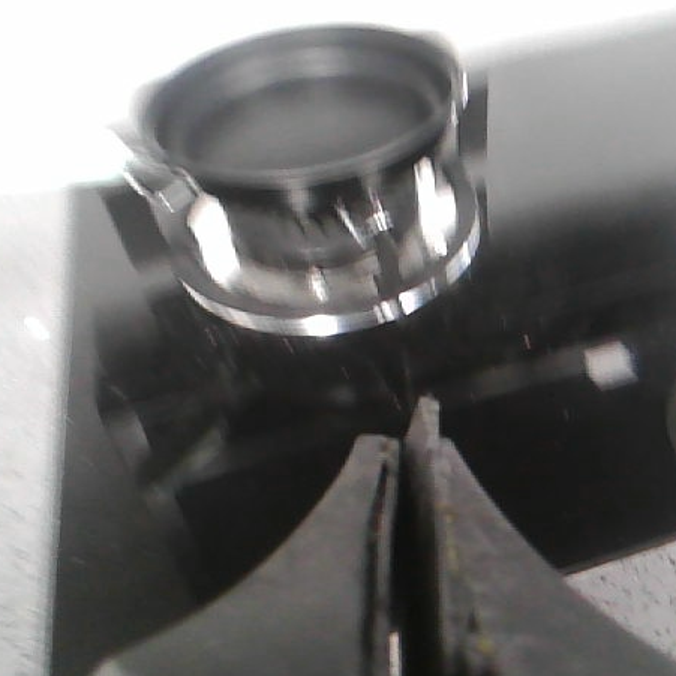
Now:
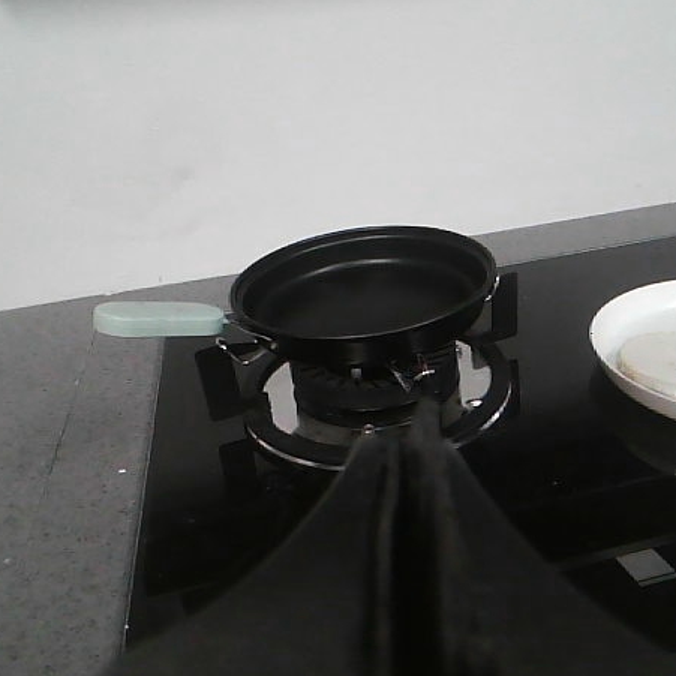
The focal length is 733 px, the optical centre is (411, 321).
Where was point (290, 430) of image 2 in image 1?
[227, 284]
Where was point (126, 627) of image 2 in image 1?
[58, 521]
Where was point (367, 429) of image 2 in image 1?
[316, 279]
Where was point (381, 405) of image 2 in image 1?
[330, 253]
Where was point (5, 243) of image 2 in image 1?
out of view
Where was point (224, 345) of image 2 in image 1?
[132, 177]
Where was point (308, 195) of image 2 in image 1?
out of view
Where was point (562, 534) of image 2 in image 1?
[534, 400]
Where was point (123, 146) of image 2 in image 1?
out of view
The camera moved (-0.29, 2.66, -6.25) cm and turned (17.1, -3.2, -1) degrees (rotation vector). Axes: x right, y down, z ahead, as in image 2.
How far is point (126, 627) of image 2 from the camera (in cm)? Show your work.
Match in image 1: (58, 521)
Lens distortion: small
Corrected for the turn = (58, 521) rotated by (-17.1, 3.2, 1) degrees = (57, 769)
Shift in y = 769 − 627 = 142 px
Pixels from centre = 769 − 321 = 448 px
Depth = (focal length × move down − pixels from centre × move ahead) ÷ shift = (733 × 2.66 − 448 × (-6.25)) ÷ 142 = (1949.78 − (-2800)) ÷ 142 = 4749.78 ÷ 142 = 33.4 cm
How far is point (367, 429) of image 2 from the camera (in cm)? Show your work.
Match in image 1: (316, 279)
Lens distortion: small
Corrected for the turn = (316, 279) rotated by (-17.1, 3.2, 1) degrees = (354, 500)
Shift in y = 500 − 429 = 71 px
Pixels from centre = 500 − 321 = 179 px
Depth = (focal length × move down − pixels from centre × move ahead) ÷ shift = (733 × 2.66 − 179 × (-6.25)) ÷ 71 = (1949.78 − (-1118.75)) ÷ 71 = 3068.53 ÷ 71 = 43.2 cm
